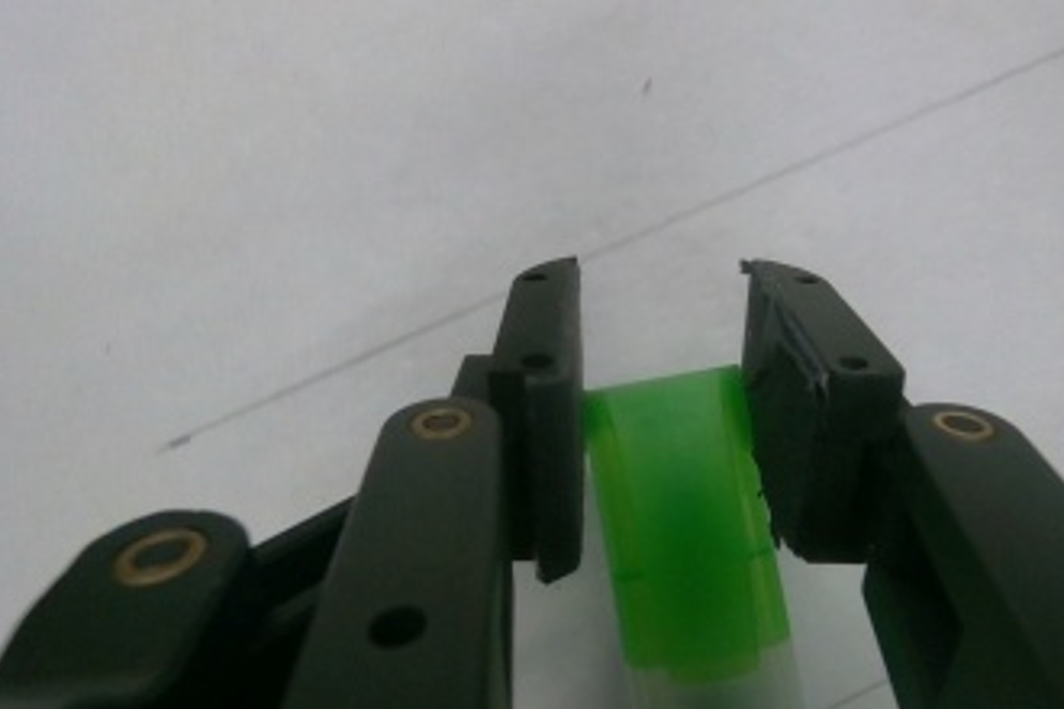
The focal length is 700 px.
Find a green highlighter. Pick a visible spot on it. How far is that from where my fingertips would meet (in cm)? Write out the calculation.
Where the fingertips would meet: pixel (646, 356), depth ≈ 10.8 cm
Green highlighter: pixel (675, 475), depth ≈ 10.1 cm
Forward = object depth - fingertip depth = 10.1 - 10.8 = -0.7 cm
Right of the fingertips ≈ 0.4 cm
Down from the fingertips ≈ 1.7 cm
Total distance = √(forward² + right² + down²) = √((-0.7)² + 0.4² + 1.7²) = 1.9 cm
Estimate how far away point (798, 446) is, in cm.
8.8
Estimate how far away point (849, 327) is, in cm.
9.1
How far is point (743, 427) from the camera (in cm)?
10.3
